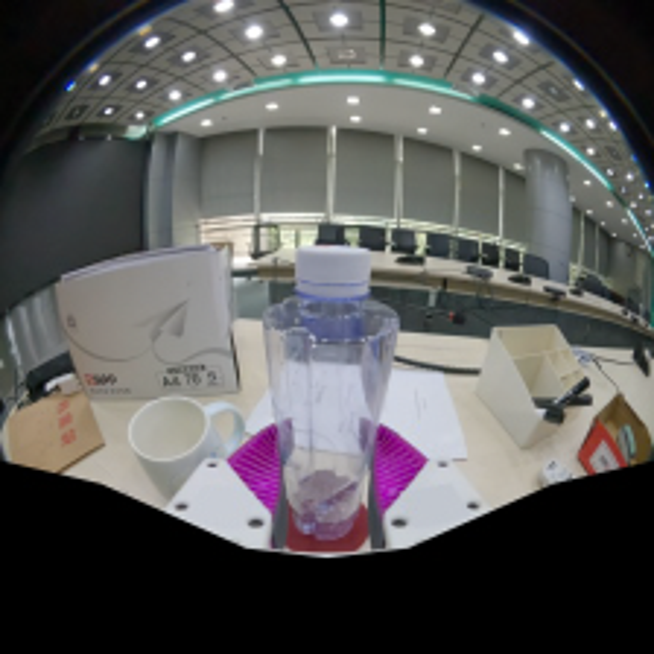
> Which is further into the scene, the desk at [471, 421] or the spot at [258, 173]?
spot at [258, 173]
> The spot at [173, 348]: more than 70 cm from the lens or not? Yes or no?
no
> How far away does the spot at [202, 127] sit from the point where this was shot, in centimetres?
316.1
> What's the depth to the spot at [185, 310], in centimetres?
29.7
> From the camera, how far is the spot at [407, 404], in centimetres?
36.3
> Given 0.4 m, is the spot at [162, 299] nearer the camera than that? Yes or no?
yes
